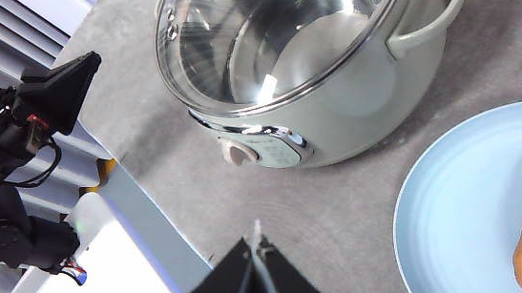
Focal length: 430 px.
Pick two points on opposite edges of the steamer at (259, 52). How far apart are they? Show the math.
Physical span ≈ 25.7 cm
Edges: (156, 52), (443, 52)
Apparent span = 443 − 156 = 287 px
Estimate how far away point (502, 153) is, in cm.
34.1
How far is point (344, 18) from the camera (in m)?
0.455
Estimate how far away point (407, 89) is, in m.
0.344
